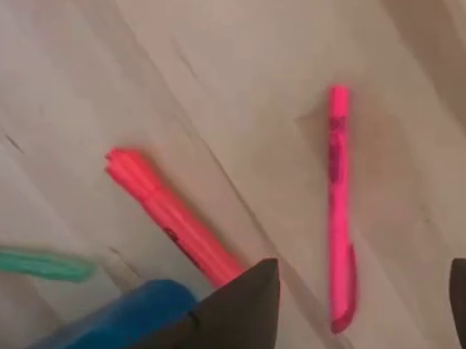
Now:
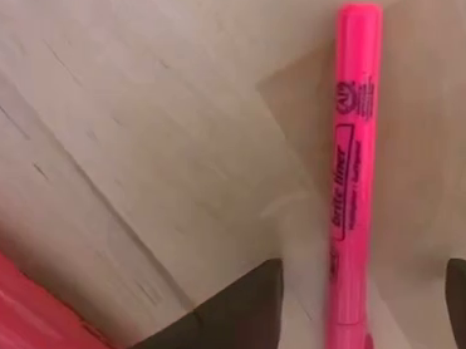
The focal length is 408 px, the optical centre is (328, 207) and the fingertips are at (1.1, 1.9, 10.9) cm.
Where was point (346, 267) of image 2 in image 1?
[337, 201]
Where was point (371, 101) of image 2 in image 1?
[344, 124]
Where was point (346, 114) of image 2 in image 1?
[333, 131]
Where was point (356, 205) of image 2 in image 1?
[340, 172]
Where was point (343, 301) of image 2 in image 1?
[337, 219]
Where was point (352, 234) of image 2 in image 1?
[340, 186]
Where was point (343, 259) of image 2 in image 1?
[336, 197]
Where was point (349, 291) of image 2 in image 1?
[340, 213]
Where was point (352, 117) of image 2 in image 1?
[336, 132]
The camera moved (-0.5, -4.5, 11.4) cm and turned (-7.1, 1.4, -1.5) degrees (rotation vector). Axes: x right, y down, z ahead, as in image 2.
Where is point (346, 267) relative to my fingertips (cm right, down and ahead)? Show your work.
Same point in image 1: (337, 201)
Lens distortion: small
With the camera's turn undone = (337, 201) rotated by (7.1, -1.4, 1.5) degrees = (328, 150)
Disparity in y = 150 - 267 = -117 px
Pixels from centre = 150 - 207 = -57 px
Depth = (focal length * move down - pixels from centre * move ahead) / disparity = (408 * (-4.5) - (-57) * 11.4) / (-117) = (-1836 - (-649.8)) / (-117) = -1186.2 / (-117) = 10.1 cm
Right of the camera = (x - centre x) * depth / focal length = (346 - 328) * 10.1 / 408 = 0.4 cm
Down from the camera = (y - centre y) * depth / focal length = (267 - 207) * 10.1 / 408 = 1.5 cm
Offset = (right, down, depth) - fingertips = (0.4, 1.5, 10.1) - (1.1, 1.9, 10.9) = (-0.7, -0.4, -0.8) cm
Between the fingers? yes
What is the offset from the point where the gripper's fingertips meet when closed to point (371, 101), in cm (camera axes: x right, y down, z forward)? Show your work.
Same point in image 1: (344, 124)
Lens distortion: small
With the camera's turn undone = (344, 124) rotated by (7.1, -1.4, 1.5) degrees = (337, 70)
Disparity in x = 337 - 371 = -34 px
Pixels from centre = 337 - 328 = 9 px
Depth = (focal length * move right - pixels from centre * move ahead) / disparity = (408 * (-0.5) - 9 * 11.4) / (-34) = (-204 - 102.6) / (-34) = -306.6 / (-34) = 9.0 cm
Right of the camera = (x - centre x) * depth / focal length = (371 - 328) * 9.0 / 408 = 0.9 cm
Down from the camera = (y - centre y) * depth / focal length = (101 - 207) * 9.0 / 408 = -2.3 cm
Offset = (right, down, depth) - fingertips = (0.9, -2.3, 9.0) - (1.1, 1.9, 10.9) = (-0.2, -4.2, -1.9) cm
Between the fingers? no
